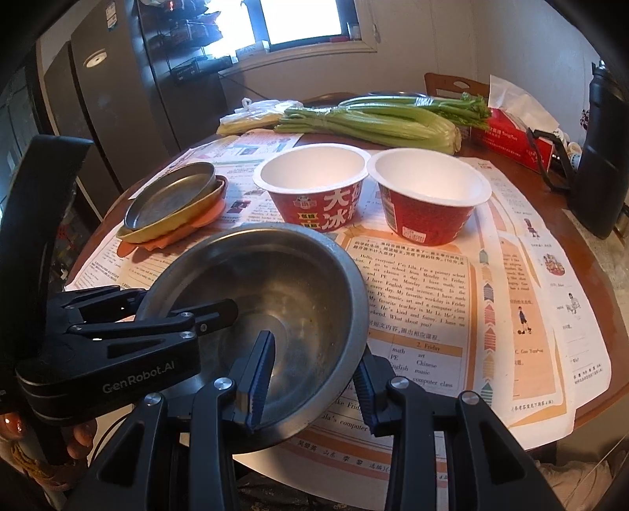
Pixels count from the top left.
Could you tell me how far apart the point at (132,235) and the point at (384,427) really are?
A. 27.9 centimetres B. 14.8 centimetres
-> A.
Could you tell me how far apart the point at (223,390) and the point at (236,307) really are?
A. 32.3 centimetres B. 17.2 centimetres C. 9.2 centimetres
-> C.
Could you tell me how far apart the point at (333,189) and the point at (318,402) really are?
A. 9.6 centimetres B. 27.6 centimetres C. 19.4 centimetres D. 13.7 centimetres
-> D.
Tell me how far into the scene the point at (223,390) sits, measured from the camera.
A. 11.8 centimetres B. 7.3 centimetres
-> B.
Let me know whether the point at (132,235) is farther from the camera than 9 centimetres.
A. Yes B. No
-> A.
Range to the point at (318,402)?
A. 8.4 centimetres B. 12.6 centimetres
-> A.
